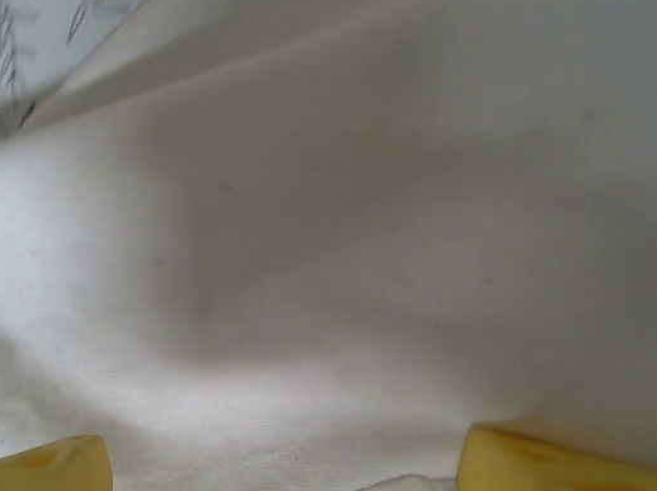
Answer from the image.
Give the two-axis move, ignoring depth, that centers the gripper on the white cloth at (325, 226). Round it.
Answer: Shift it 1 centimeter to the right and 4 centimeters up.
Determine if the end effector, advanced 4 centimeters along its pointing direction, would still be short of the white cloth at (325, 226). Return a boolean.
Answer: False
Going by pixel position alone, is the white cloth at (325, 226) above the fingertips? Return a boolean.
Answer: True.
